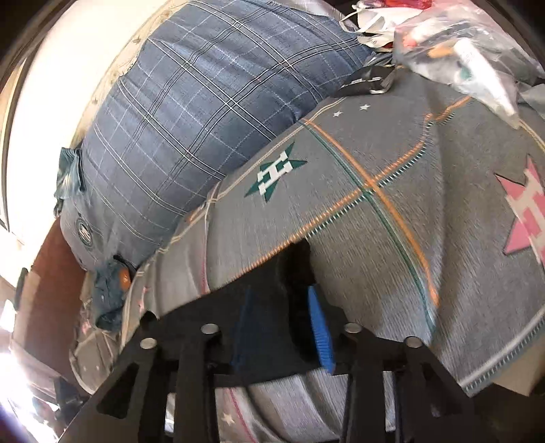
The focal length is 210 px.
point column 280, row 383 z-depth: 148 mm
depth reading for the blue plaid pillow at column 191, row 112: 383 mm
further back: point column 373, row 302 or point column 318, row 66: point column 318, row 66
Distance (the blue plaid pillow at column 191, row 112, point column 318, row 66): 295 mm
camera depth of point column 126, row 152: 425 mm
